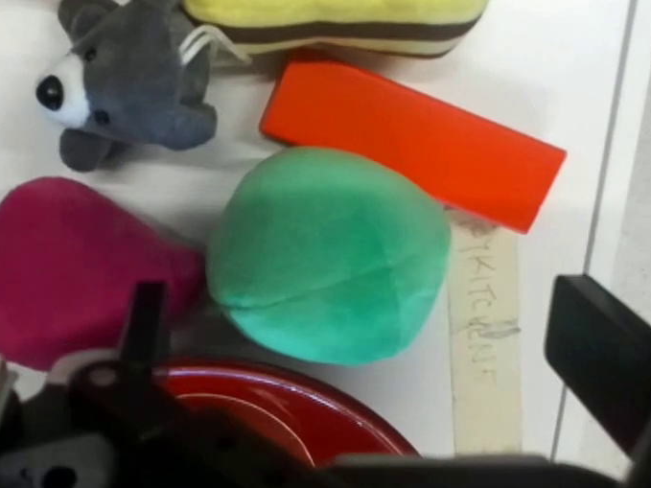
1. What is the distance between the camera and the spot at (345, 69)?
The spot at (345, 69) sits about 21.4 cm away.
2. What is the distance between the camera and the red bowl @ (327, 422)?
The red bowl @ (327, 422) sits about 22.0 cm away.
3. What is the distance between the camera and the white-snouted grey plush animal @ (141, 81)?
The white-snouted grey plush animal @ (141, 81) sits about 16.9 cm away.
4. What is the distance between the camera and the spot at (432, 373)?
The spot at (432, 373) sits about 25.9 cm away.
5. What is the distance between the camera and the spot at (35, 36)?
The spot at (35, 36) sits about 21.2 cm away.
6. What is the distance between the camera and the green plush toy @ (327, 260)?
The green plush toy @ (327, 260) sits about 17.6 cm away.
